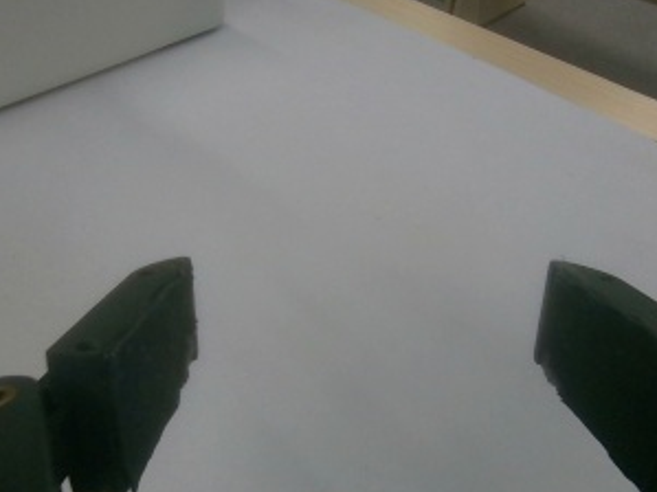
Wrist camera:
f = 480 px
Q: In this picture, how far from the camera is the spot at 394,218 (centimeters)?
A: It's roughly 26.7 cm from the lens.
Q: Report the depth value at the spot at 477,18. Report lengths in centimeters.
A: About 191.0 cm.
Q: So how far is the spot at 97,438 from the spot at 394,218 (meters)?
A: They're about 0.217 m apart.
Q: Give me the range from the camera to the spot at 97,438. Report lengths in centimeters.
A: The spot at 97,438 sits about 6.5 cm away.
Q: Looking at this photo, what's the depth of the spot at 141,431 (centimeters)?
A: It's about 7.2 cm away.
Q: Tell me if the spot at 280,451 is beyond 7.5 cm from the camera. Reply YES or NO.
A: YES
